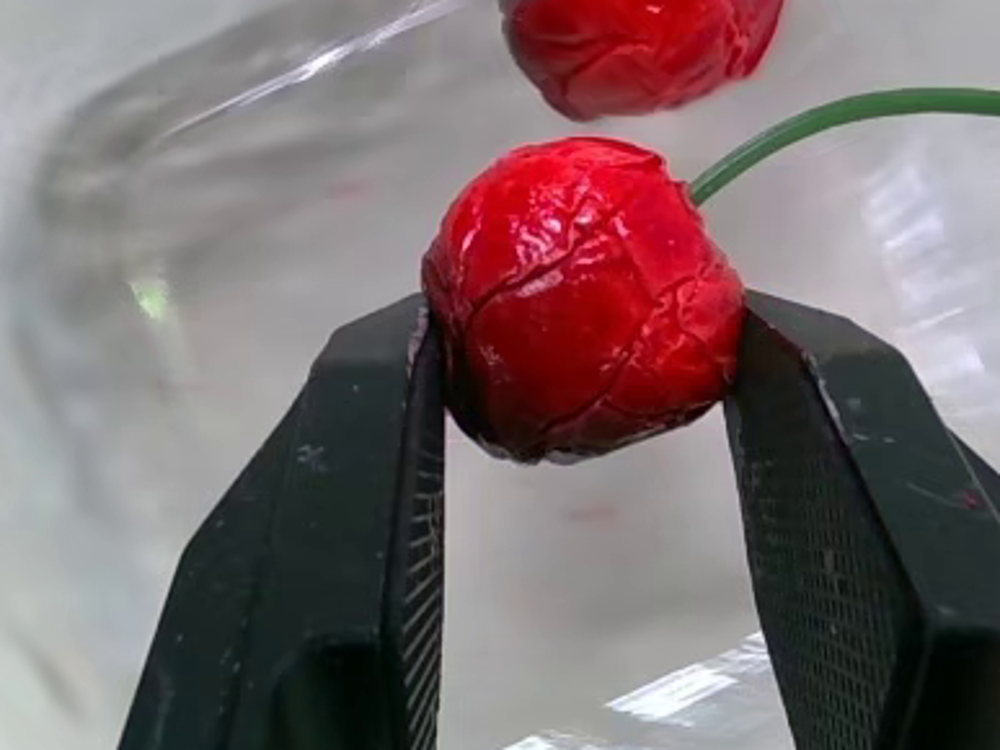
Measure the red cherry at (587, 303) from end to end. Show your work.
Physical span ~ 2.7 cm
Edge pixels: (552, 144), (619, 447)
Span in the image = sqrt((619 - 552)**2 + (447 - 144)**2) = 310 px
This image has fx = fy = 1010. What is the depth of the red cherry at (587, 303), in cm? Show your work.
Depth = focal length * physical span / span in the image = 1010 * 2.7 / 310 = 8.8 cm
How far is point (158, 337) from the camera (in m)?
0.162
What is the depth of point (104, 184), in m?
0.163
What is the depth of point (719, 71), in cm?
10.9
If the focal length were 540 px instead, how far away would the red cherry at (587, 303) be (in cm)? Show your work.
Depth = focal length * physical span / span in the image = 540 * 2.7 / 310 = 4.7 cm
